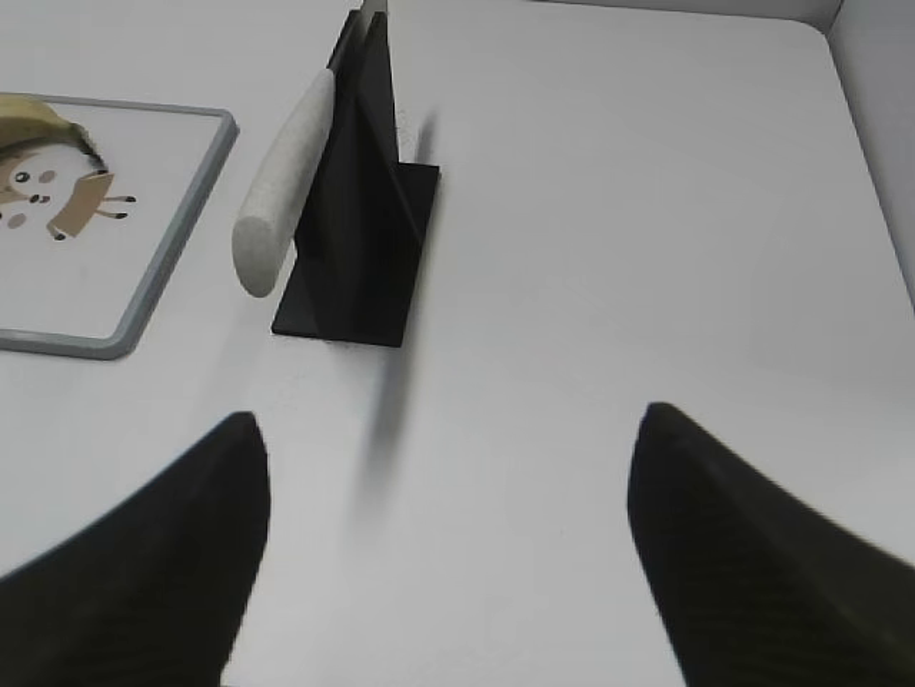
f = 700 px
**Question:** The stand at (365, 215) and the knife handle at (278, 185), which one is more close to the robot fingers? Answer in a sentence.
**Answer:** It's the knife handle.

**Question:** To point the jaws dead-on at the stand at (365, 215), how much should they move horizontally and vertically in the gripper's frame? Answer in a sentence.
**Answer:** Move 4.6 cm left and 4.2 cm down.

